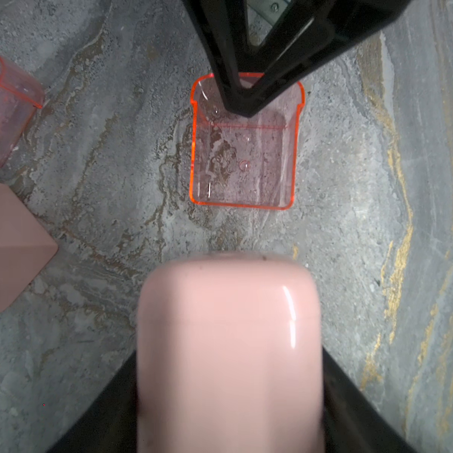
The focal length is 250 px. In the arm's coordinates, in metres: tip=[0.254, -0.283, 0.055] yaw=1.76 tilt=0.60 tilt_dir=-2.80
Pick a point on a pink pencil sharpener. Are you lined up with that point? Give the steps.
Pink pencil sharpener: at (229, 305)
Going straight down, the gripper lands at: (233, 357)
Offset right in the picture ~ 0.002 m
Offset up in the picture ~ 0.024 m
Picture right, in the arm's axes = (cos(yaw), sin(yaw)) = (cos(1.76), sin(1.76)) = (-0.188, 0.982)
Picture up, in the arm's axes = (-sin(yaw), cos(yaw)) = (-0.982, -0.188)
Move = offset right * picture right + offset up * picture up = 0.002 * (-0.188, 0.982) + 0.024 * (-0.982, -0.188) = (-0.024, -0.003) m
New position = tip + move = (0.254, -0.283) + (-0.024, -0.003) = (0.230, -0.286) m
Distance to move = sqrt((-0.024)**2 + (-0.003)**2) = 0.024 m
Lined up (within 0.02 m)? 0.024 >= 0.02, so no
